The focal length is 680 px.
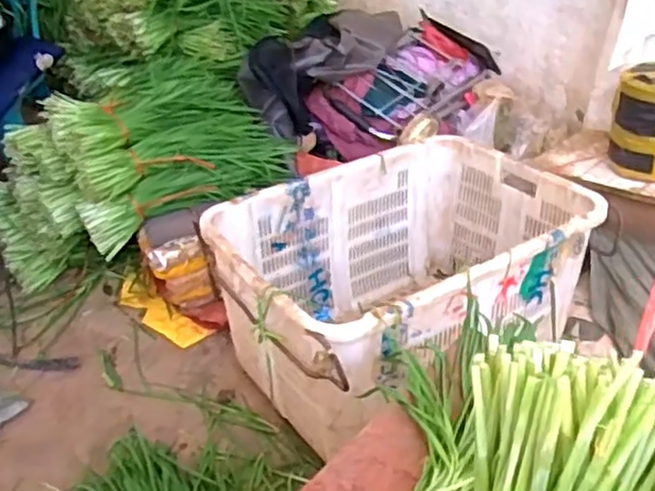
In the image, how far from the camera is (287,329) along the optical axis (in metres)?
1.081

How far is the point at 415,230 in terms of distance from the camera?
5.394 feet

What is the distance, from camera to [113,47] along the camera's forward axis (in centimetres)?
195.1

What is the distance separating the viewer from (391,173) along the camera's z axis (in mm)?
1534

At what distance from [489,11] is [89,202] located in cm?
133.5

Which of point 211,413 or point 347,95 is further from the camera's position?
point 347,95

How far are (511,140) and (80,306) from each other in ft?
3.829

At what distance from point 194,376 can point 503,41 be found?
1389mm

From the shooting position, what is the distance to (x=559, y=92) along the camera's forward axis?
80.34 inches

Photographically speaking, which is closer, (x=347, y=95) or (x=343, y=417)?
(x=343, y=417)

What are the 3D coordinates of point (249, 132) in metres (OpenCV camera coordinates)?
(-0.195, -0.283, 1.696)

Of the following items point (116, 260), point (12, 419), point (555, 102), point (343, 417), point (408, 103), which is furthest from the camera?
point (555, 102)

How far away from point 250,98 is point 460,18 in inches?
33.00

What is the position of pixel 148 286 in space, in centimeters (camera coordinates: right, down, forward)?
(-42.4, 9.7, 160.7)

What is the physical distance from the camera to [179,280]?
5.015 ft

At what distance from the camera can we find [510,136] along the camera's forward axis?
5.964 feet

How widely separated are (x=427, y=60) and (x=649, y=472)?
72.52 inches

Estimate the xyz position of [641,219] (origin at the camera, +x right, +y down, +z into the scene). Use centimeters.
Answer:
(68.6, -5.7, 148.3)

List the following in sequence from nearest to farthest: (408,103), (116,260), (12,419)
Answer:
(12,419)
(116,260)
(408,103)

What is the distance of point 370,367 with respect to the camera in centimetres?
108.0

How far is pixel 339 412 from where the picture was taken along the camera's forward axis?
110.3 centimetres

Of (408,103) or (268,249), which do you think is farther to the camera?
(408,103)

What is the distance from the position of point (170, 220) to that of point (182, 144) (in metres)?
0.178
